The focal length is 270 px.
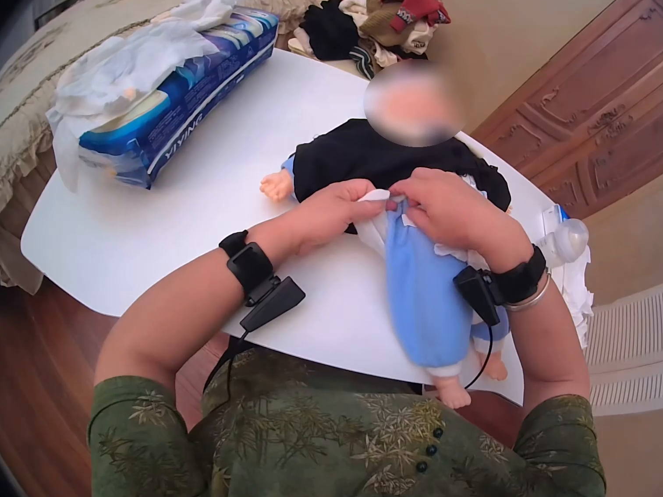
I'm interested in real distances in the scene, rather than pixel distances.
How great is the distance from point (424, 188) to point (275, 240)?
0.160 m

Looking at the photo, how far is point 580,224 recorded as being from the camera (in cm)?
31.8

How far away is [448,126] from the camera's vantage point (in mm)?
318

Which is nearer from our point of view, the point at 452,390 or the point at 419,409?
the point at 419,409

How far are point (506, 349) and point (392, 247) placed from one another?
24.1 cm

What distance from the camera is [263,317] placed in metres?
0.256

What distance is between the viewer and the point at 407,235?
31.3cm

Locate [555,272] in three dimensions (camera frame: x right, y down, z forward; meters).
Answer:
(0.514, 0.052, 0.465)

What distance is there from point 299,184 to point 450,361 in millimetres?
277

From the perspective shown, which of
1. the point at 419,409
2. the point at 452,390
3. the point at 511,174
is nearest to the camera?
the point at 419,409

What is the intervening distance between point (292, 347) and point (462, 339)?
0.201m

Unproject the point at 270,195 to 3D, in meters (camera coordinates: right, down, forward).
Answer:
(-0.072, -0.062, 0.308)

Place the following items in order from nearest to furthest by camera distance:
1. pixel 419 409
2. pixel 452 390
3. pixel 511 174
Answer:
pixel 419 409
pixel 452 390
pixel 511 174

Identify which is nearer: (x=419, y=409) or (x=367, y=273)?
(x=419, y=409)

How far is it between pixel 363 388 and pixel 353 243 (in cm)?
20.3

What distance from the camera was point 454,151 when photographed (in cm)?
32.0

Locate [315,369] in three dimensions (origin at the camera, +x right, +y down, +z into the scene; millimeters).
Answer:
(-25, 172, 361)

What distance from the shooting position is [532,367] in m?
0.218

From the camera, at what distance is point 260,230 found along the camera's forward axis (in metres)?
0.250

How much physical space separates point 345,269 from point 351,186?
98mm

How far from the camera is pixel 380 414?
0.717 feet

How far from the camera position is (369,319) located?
0.316 meters
